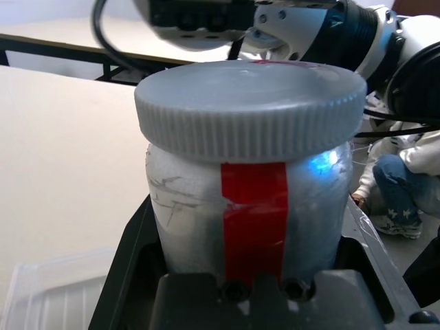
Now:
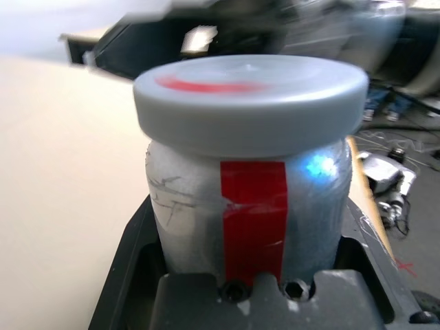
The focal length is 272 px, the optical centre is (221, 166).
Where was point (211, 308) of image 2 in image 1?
on the gripper
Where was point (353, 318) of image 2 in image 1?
on the gripper
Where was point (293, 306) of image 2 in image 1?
on the gripper
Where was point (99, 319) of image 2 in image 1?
on the gripper
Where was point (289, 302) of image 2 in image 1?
on the gripper
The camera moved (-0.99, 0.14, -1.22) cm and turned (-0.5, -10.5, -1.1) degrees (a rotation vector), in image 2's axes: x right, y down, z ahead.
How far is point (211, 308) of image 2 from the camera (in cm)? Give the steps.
In image 1: it moves with the camera, so can't triangulate
Estimated depth ≈ 5.7 cm
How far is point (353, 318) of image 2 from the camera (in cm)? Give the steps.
In image 1: it moves with the camera, so can't triangulate
Estimated depth ≈ 5.4 cm
